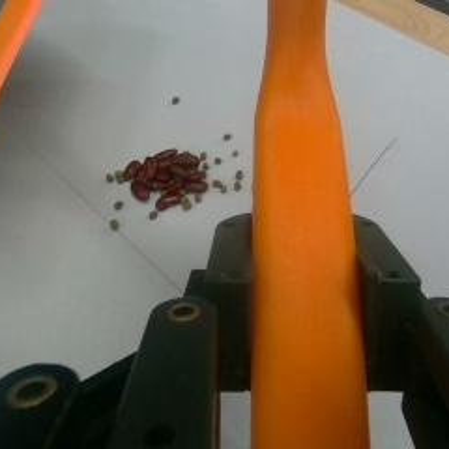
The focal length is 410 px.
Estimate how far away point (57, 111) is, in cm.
28.5
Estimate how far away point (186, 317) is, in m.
0.071
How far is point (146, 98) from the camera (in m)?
0.296
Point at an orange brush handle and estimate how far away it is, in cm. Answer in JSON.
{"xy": [309, 360], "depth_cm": 7.6}
